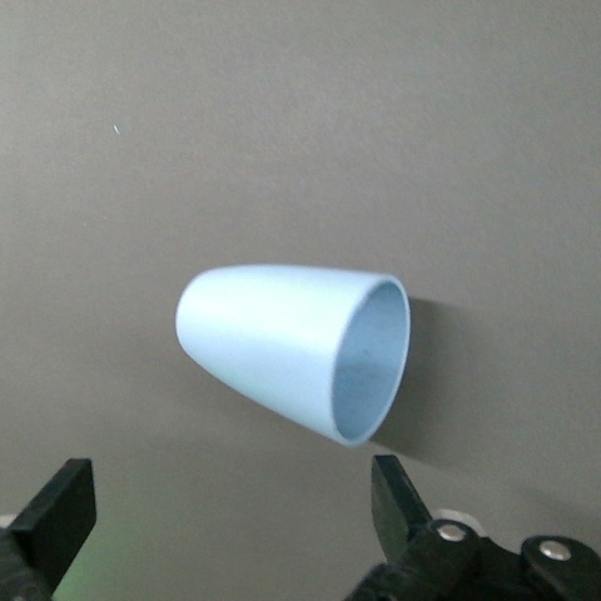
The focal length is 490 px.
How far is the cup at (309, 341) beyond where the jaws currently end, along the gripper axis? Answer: Around 3.8 cm.
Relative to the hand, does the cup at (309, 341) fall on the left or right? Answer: Right.
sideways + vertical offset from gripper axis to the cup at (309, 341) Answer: Right 2.8 cm / up 4.5 cm.
